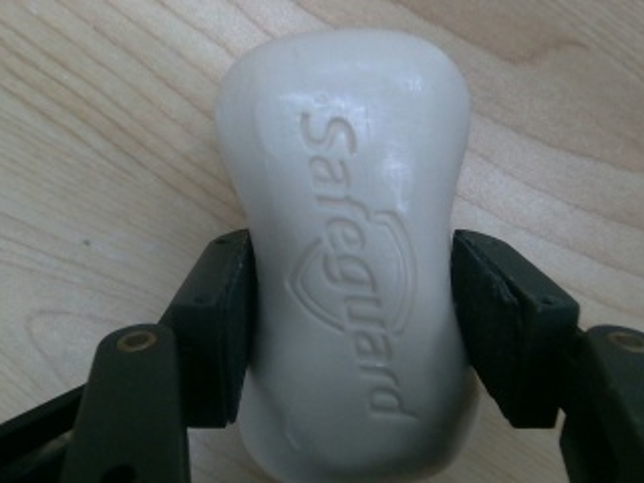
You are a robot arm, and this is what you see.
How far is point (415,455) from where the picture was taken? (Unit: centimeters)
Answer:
7.7 centimeters
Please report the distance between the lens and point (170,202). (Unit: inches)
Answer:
4.2 inches
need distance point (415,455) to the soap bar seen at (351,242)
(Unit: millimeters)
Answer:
39 millimeters
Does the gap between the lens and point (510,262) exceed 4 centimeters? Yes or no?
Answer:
yes
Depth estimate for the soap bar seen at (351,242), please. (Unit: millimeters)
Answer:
72 millimeters
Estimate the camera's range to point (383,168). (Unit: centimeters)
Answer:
7.2 centimeters
